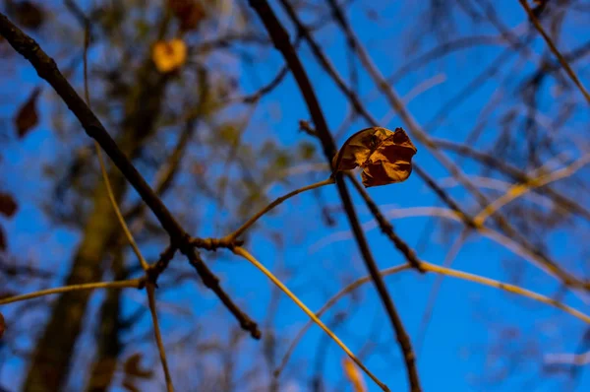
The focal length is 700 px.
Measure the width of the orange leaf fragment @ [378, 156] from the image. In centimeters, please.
Something like 4.0cm.
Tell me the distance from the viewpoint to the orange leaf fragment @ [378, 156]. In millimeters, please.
Looks like 359mm.
